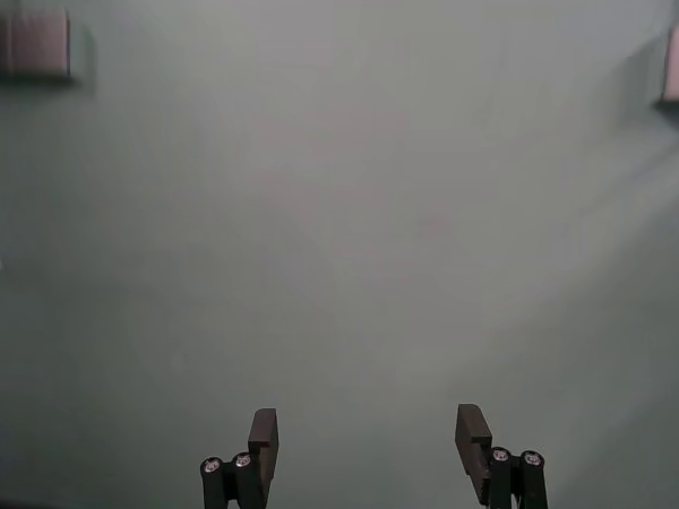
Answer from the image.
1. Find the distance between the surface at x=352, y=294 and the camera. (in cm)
65.5 cm
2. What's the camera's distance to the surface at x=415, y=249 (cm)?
63.9 cm
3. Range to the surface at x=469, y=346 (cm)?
64.3 cm
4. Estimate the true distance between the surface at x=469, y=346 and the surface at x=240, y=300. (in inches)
13.6 in
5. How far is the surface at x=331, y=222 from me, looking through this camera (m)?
0.649 m
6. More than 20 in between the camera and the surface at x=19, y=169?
Yes
